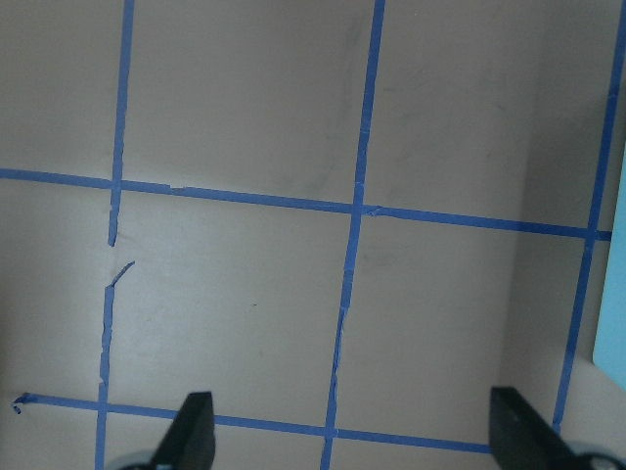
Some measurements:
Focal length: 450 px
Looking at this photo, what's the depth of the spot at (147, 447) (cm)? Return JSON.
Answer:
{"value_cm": 49.1}
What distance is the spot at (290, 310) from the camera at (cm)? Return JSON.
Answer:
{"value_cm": 47.0}
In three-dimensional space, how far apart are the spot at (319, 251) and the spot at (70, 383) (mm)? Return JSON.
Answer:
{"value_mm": 304}
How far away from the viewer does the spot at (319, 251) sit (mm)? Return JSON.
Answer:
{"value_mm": 462}
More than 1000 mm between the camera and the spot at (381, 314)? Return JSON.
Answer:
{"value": false}
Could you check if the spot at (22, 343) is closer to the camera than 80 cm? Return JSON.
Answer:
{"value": true}
